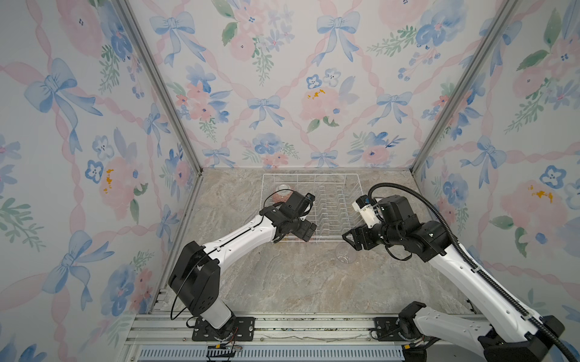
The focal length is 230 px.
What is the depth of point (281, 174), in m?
1.209
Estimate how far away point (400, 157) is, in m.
1.208
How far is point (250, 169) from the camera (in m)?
1.236
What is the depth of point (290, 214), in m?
0.645
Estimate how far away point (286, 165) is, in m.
1.251
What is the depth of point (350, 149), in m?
1.174
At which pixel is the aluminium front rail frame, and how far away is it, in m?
(275, 340), 0.741 m
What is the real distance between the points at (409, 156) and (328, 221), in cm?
60.0
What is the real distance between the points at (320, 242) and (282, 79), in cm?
68.8
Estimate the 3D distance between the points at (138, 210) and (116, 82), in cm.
41.0
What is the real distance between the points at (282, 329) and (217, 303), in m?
0.320
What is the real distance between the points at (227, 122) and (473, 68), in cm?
100.3
